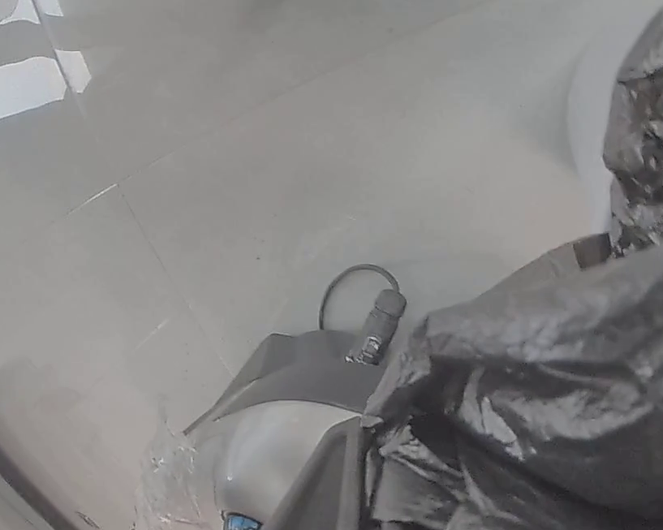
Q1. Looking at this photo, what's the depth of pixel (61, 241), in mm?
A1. The depth is 653 mm.

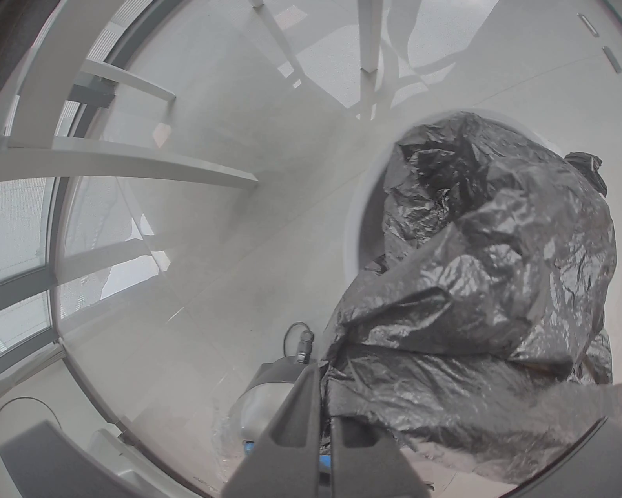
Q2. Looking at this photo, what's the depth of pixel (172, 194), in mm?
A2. The depth is 462 mm.

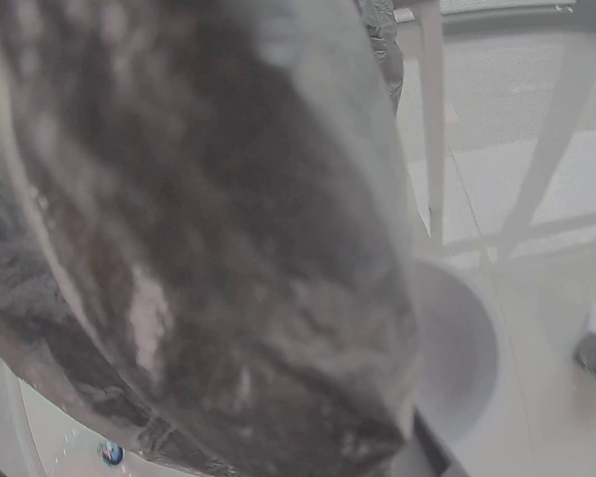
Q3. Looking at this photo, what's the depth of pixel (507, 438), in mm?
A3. The depth is 325 mm.

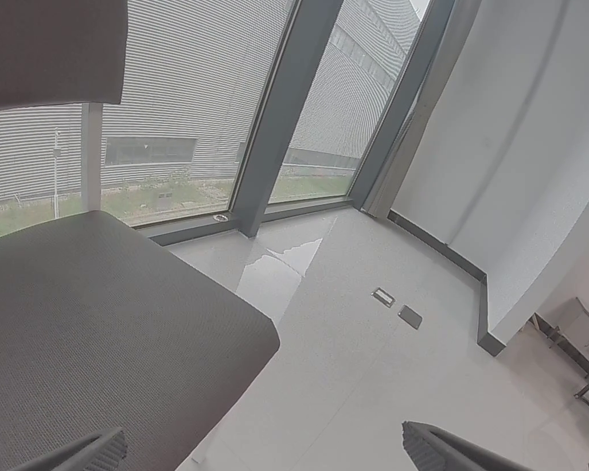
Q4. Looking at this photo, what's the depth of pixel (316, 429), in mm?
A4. The depth is 688 mm.

